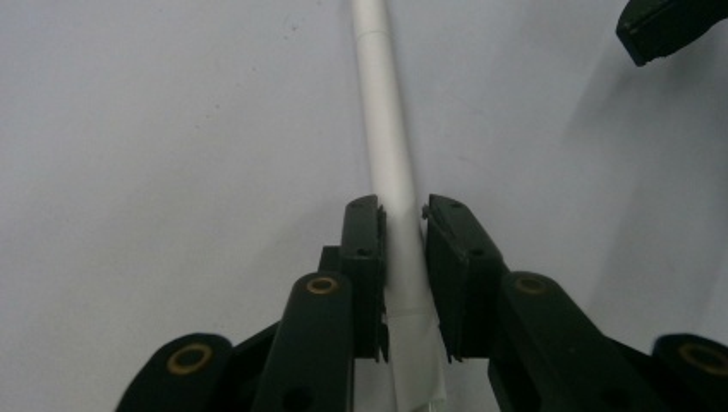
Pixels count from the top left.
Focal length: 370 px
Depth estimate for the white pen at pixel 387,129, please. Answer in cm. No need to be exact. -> 11 cm
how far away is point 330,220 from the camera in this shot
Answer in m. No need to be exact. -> 0.12 m
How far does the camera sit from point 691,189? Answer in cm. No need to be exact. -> 12 cm
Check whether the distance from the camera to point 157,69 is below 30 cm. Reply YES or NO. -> YES
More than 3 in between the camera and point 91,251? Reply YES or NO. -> YES
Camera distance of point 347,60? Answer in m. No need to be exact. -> 0.14 m
